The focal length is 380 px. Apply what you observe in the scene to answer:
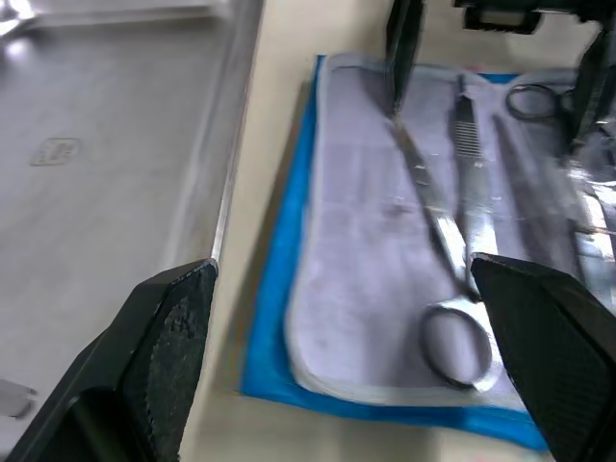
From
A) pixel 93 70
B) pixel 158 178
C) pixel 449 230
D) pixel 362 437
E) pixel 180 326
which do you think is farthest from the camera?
pixel 93 70

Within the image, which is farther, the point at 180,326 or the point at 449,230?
the point at 449,230

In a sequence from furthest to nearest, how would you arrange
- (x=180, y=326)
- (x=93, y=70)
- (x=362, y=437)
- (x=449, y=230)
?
(x=93, y=70) → (x=449, y=230) → (x=362, y=437) → (x=180, y=326)

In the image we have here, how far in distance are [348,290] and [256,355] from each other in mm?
36

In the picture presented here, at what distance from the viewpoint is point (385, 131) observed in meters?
0.16

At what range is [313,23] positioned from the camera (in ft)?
0.79

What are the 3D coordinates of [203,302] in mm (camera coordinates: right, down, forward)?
(-25, 17, 89)

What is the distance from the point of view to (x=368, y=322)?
0.12 metres

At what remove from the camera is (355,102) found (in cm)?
17.2

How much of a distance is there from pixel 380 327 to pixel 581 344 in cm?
6.2

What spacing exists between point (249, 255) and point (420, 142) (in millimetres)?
84

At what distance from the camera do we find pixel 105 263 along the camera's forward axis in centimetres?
15.9

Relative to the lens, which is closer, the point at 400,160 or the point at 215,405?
the point at 215,405

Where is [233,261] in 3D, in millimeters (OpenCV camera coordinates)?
(-30, 12, 149)

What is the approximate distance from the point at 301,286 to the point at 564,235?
0.10m

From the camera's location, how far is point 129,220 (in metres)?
0.17

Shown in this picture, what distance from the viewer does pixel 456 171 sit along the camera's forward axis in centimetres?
15.1

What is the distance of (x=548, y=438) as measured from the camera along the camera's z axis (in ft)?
0.23

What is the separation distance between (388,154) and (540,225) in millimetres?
62

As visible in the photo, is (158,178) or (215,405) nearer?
(215,405)

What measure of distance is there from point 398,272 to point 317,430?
0.06 meters

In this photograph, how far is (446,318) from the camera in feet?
0.38

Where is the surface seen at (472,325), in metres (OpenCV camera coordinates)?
(0.048, 0.028, 0.112)
